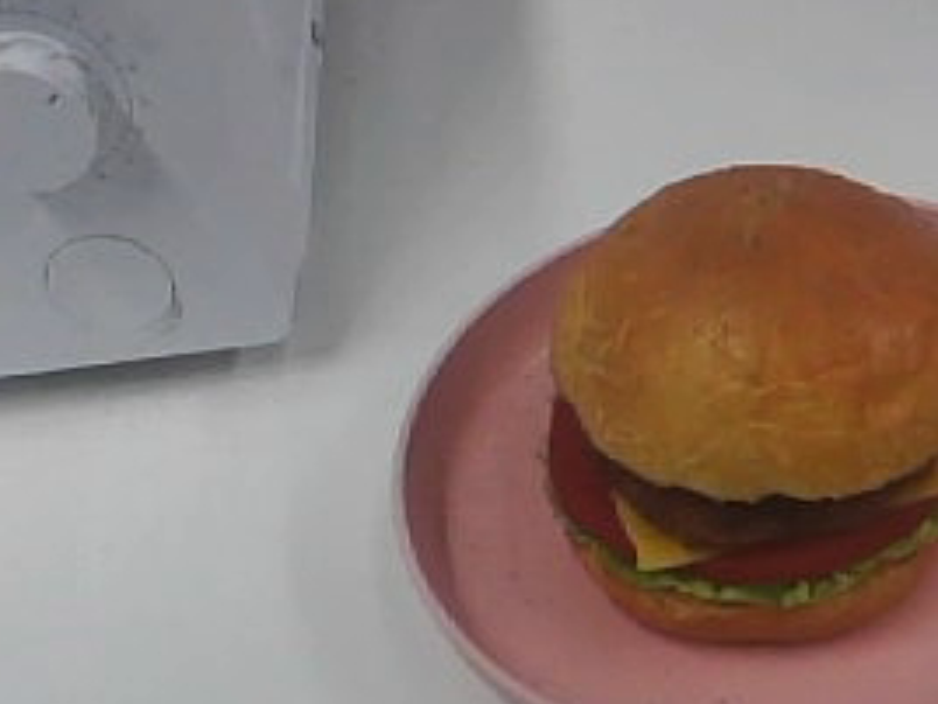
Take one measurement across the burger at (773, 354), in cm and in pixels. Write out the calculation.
True size: about 11.5 cm
Edge pixels: (763, 644), (780, 164)
Size in the image = sqrt((780 - 763)^2 + (644 - 164)^2) = 480 px
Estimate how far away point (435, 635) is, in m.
0.460
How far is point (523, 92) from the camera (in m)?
0.614
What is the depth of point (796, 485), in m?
0.390
